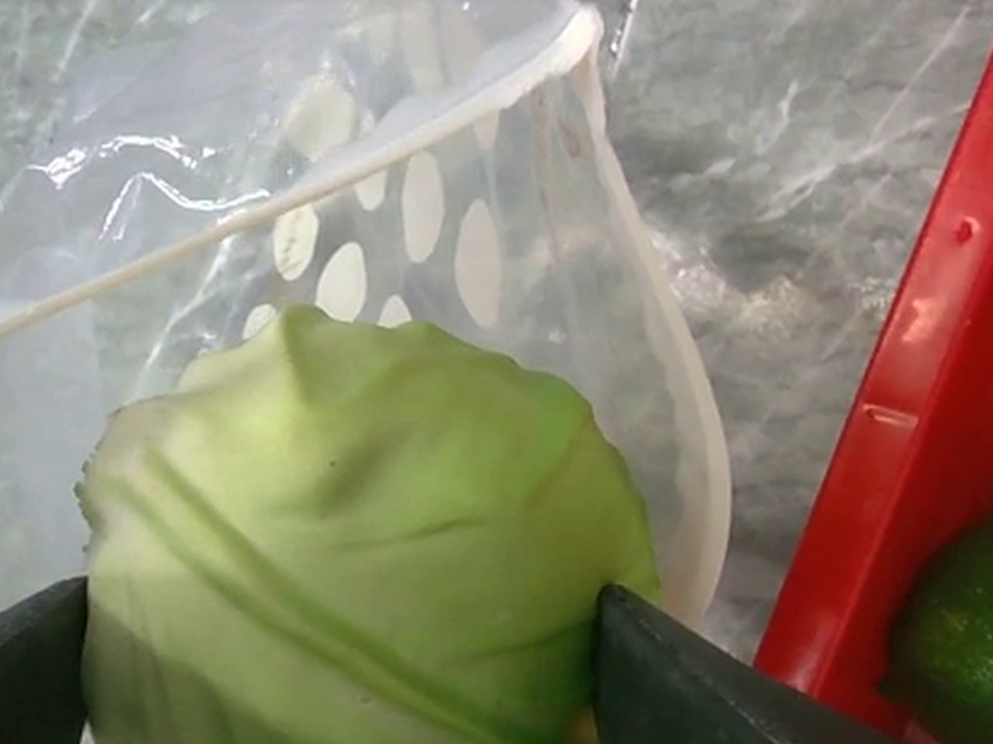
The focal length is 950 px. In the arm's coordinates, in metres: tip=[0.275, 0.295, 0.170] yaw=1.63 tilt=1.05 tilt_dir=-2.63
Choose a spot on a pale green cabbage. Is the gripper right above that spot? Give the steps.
Pale green cabbage: pixel (366, 530)
Spot straight below the gripper: (338, 608)
Offset right in the image ≈ 0.019 m
Offset up in the image ≈ 0.013 m
Image right, in the arm's axes = (cos(yaw), sin(yaw)) = (cos(1.63), sin(1.63)) = (-0.059, 0.998)
Image up, in the arm's axes = (-sin(yaw), cos(yaw)) = (-0.998, -0.059)
Move = offset right * image right + offset up * image up = 0.019 * (-0.059, 0.998) + 0.013 * (-0.998, -0.059) = (-0.014, 0.018) m
Target = tip + move = (0.275, 0.295) + (-0.014, 0.018) = (0.261, 0.313) m
Length of the move = sqrt((-0.014)^2 + 0.018^2) = 0.023 m
Lined up (within 0.02 m)? 0.023 >= 0.02, so no
